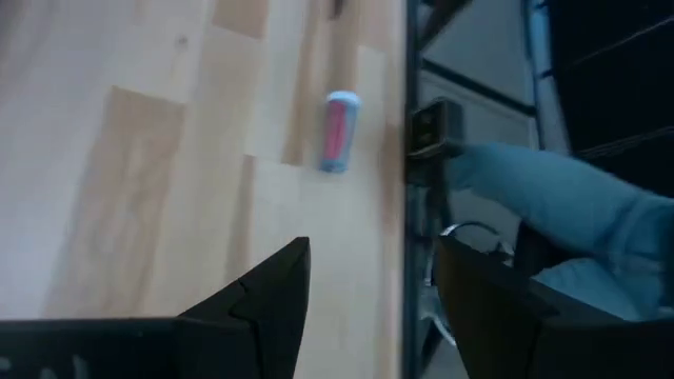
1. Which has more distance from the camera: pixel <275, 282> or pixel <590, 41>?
pixel <590, 41>
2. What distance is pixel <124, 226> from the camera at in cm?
20.6
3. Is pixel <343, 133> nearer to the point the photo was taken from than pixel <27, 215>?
No.
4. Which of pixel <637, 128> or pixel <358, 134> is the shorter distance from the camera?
pixel <358, 134>
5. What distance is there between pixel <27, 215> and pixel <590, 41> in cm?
232.8
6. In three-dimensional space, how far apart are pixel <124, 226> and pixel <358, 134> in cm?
19.0
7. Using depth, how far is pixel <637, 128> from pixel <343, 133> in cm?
189.5
